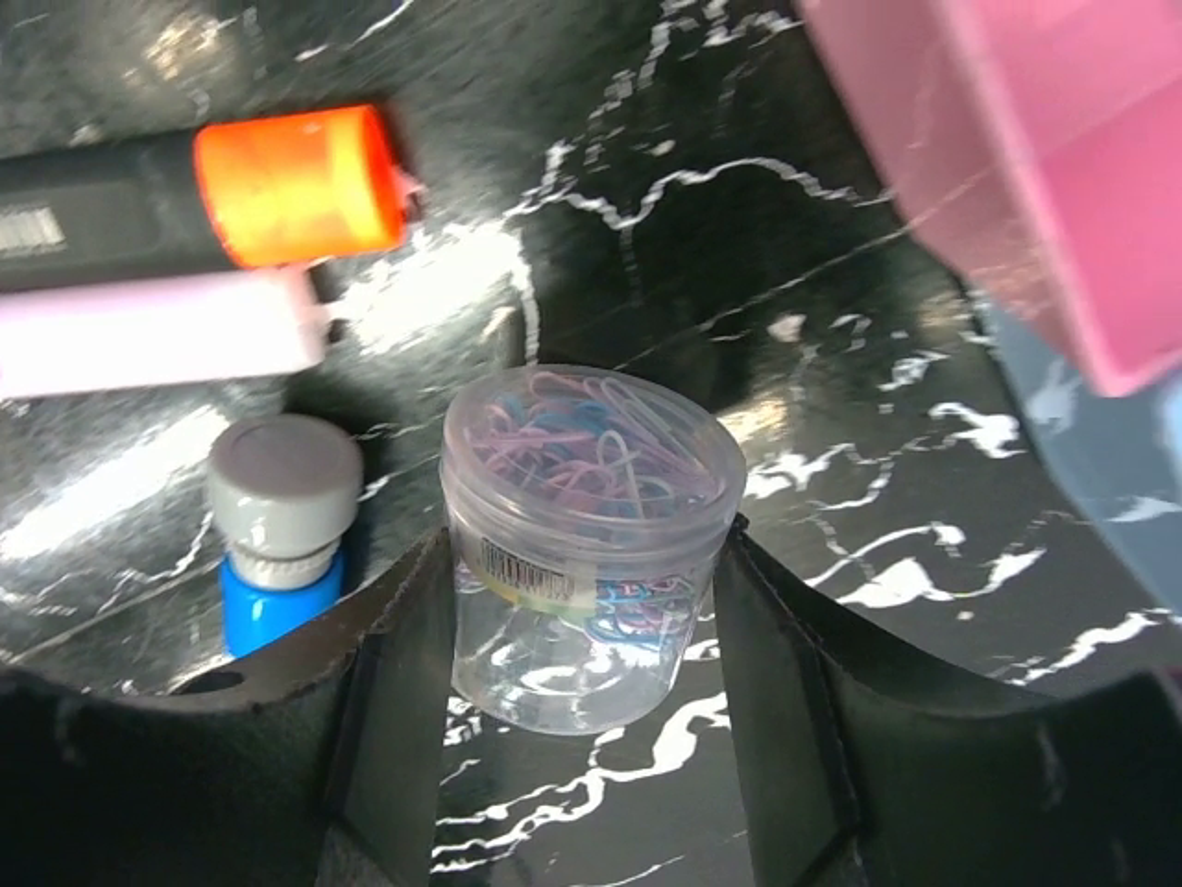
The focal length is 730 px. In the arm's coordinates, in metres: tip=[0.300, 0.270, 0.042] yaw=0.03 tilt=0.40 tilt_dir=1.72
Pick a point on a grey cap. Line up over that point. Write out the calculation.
Grey cap: at (285, 472)
Going straight down, the gripper lands at: (589, 545)
Error right in the picture ≈ -0.067 m
Error up in the picture ≈ 0.011 m
Picture right, in the arm's axes = (cos(yaw), sin(yaw)) = (cos(0.03), sin(0.03)) = (1.000, 0.030)
Picture up, in the arm's axes = (-sin(yaw), cos(yaw)) = (-0.030, 1.000)
Move = error right × picture right + error up × picture up = -0.067 × (1.000, 0.030) + 0.011 × (-0.030, 1.000) = (-0.067, 0.009) m
New position = tip + move = (0.300, 0.270) + (-0.067, 0.009) = (0.233, 0.279) m
Distance to move = √((-0.067)² + 0.009²) = 0.068 m
Lined up already (within 0.02 m)? 0.068 ≥ 0.02, so no
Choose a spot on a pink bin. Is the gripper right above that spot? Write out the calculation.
Pink bin: at (987, 121)
Going straight down, the gripper lands at: (589, 545)
Error right in the picture ≈ 0.044 m
Error up in the picture ≈ 0.082 m
Picture right, in the arm's axes = (cos(yaw), sin(yaw)) = (cos(0.03), sin(0.03)) = (1.000, 0.030)
Picture up, in the arm's axes = (-sin(yaw), cos(yaw)) = (-0.030, 1.000)
Move = error right × picture right + error up × picture up = 0.044 × (1.000, 0.030) + 0.082 × (-0.030, 1.000) = (0.042, 0.083) m
New position = tip + move = (0.300, 0.270) + (0.042, 0.083) = (0.342, 0.353) m
Distance to move = √(0.042² + 0.083²) = 0.093 m
Lined up (within 0.02 m)? 0.093 ≥ 0.02, so no
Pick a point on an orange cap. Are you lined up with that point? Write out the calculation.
Orange cap: at (301, 185)
Going straight down, the gripper lands at: (589, 545)
Error right in the picture ≈ -0.054 m
Error up in the picture ≈ 0.069 m
Picture right, in the arm's axes = (cos(yaw), sin(yaw)) = (cos(0.03), sin(0.03)) = (1.000, 0.030)
Picture up, in the arm's axes = (-sin(yaw), cos(yaw)) = (-0.030, 1.000)
Move = error right × picture right + error up × picture up = -0.054 × (1.000, 0.030) + 0.069 × (-0.030, 1.000) = (-0.056, 0.067) m
New position = tip + move = (0.300, 0.270) + (-0.056, 0.067) = (0.244, 0.337) m
Distance to move = √((-0.056)² + 0.067²) = 0.087 m
Lined up (within 0.02 m)? 0.087 ≥ 0.02, so no
